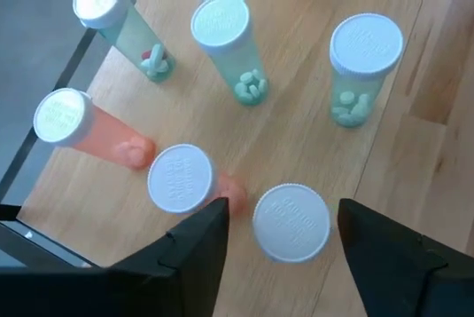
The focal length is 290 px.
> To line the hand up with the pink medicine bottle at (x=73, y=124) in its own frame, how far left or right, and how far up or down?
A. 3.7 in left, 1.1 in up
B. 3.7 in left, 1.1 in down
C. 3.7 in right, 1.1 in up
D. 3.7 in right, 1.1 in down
A
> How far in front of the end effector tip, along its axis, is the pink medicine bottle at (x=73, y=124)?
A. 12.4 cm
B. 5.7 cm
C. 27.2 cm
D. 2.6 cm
D
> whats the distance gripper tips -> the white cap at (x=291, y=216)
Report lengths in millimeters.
14 mm
